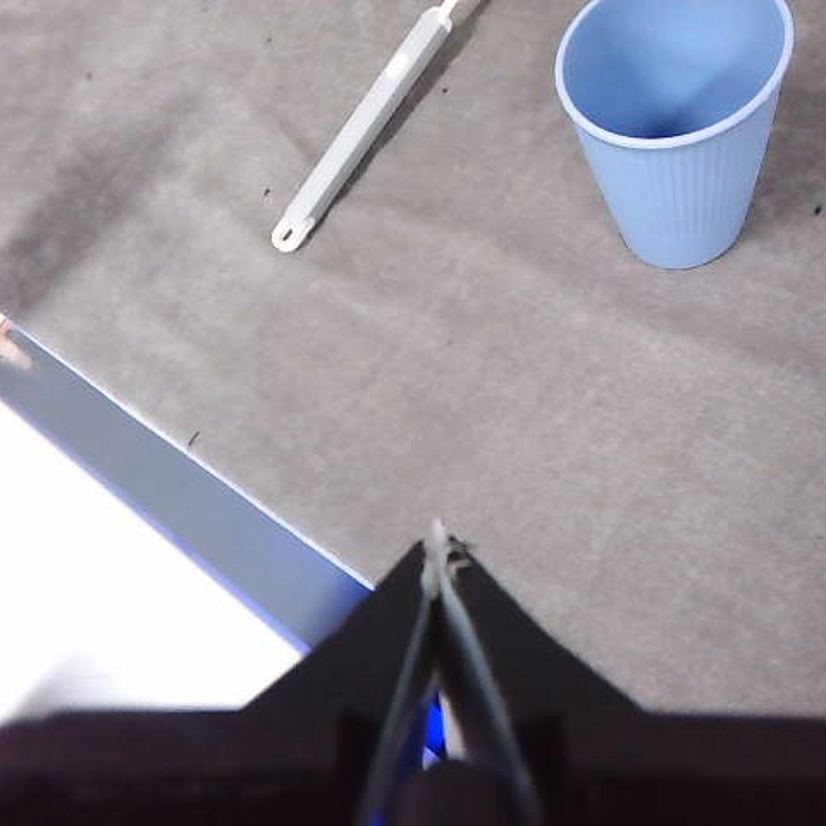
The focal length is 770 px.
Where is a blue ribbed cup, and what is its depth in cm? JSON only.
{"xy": [668, 85], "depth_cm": 33.1}
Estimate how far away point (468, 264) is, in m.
0.40
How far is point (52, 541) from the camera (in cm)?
41.8
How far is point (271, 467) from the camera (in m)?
0.40
